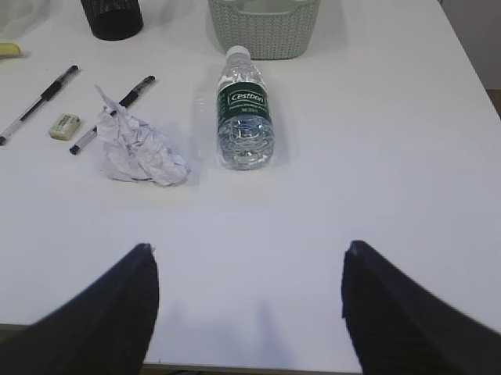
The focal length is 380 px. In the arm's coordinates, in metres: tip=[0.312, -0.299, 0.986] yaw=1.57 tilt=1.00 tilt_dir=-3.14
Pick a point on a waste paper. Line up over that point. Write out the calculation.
Waste paper: at (137, 148)
Where the gripper would land: (246, 355)
Error right in the picture ≈ -0.107 m
Error up in the picture ≈ 0.188 m
Picture right, in the arm's axes = (cos(yaw), sin(yaw)) = (cos(1.57), sin(1.57)) = (0.001, 1.000)
Picture up, in the arm's axes = (-sin(yaw), cos(yaw)) = (-1.000, 0.001)
Move = error right × picture right + error up × picture up = -0.107 × (0.001, 1.000) + 0.188 × (-1.000, 0.001) = (-0.188, -0.107) m
Target = tip + move = (0.312, -0.299) + (-0.188, -0.107) = (0.124, -0.406) m
Length of the move = √((-0.188)² + (-0.107)²) = 0.216 m
Lined up before moving (within 0.02 m)? 0.216 ≥ 0.02, so no
